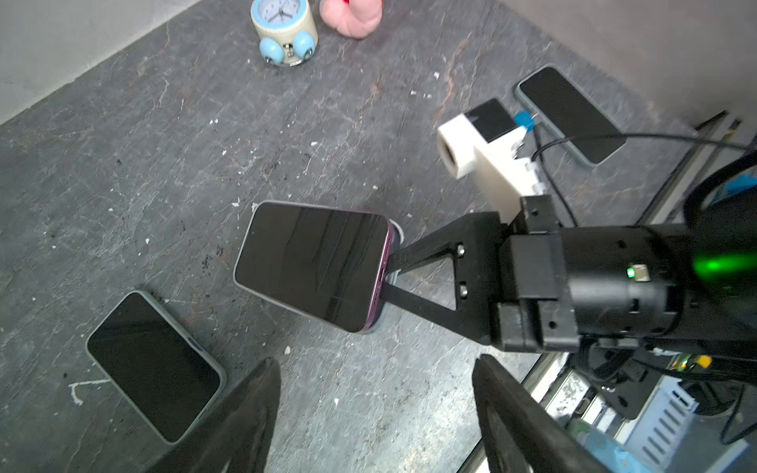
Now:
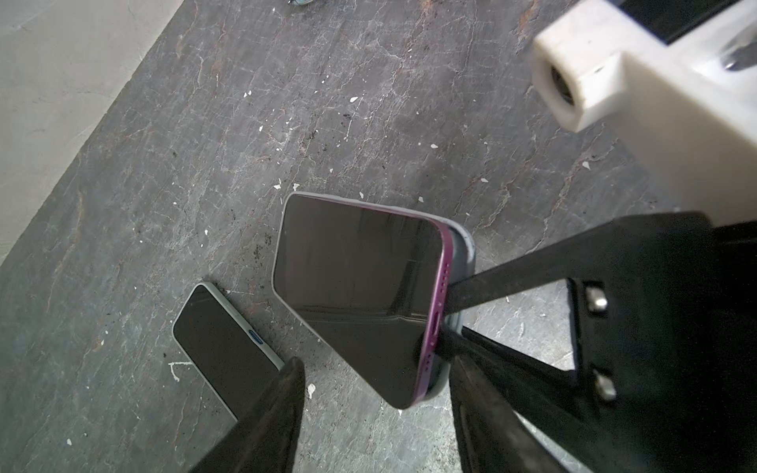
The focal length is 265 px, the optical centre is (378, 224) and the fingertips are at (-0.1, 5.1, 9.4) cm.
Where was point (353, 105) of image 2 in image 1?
[313, 147]
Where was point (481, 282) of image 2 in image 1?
[407, 250]
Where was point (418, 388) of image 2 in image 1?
[367, 318]
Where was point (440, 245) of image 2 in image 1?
[386, 228]
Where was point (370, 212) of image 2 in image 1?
[342, 215]
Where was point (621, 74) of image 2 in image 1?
[473, 153]
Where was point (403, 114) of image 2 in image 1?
[353, 161]
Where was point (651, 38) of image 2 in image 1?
[482, 139]
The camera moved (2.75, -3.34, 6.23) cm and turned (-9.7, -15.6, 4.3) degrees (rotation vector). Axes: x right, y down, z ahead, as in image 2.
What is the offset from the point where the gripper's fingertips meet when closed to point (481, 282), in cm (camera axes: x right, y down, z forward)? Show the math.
In image 1: (407, 250)
Lens distortion: small
Corrected for the turn = (407, 250) rotated by (9.7, 15.6, -4.3) degrees = (485, 200)
Shift in y = 200 − 282 = -82 px
Pixels from centre = 200 − 224 = -24 px
Depth = (focal length × move down − pixels from centre × move ahead) ÷ shift = (265 × (-3.34) − (-24) × 6.23) ÷ (-82) = (-885.1 − (-149.52)) ÷ (-82) = -735.58 ÷ (-82) = 9.0 cm
Right of the camera ≈ 3.5 cm
Down from the camera ≈ 1.8 cm
Offset = (right, down, depth) − fingertips = (3.5, 1.8, 9.0) − (-0.1, 5.1, 9.4) = (3.6, -3.3, -0.4) cm
Would the fingertips close on that exact spot? no
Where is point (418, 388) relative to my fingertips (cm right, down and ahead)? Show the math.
In image 1: (367, 318)
Lens distortion: small
Corrected for the turn = (367, 318) rotated by (9.7, 15.6, -4.3) degrees = (445, 270)
Shift in y = 270 − 388 = -118 px
Pixels from centre = 270 − 224 = 46 px
Depth = (focal length × move down − pixels from centre × move ahead) ÷ shift = (265 × (-3.34) − 46 × 6.23) ÷ (-118) = (-885.1 − 286.58) ÷ (-118) = -1171.68 ÷ (-118) = 9.9 cm
Right of the camera ≈ 1.5 cm
Down from the camera ≈ 5.7 cm
Offset = (right, down, depth) − fingertips = (1.5, 5.7, 9.9) − (-0.1, 5.1, 9.4) = (1.6, 0.6, 0.5) cm
Would the fingertips close on that exact spot? yes
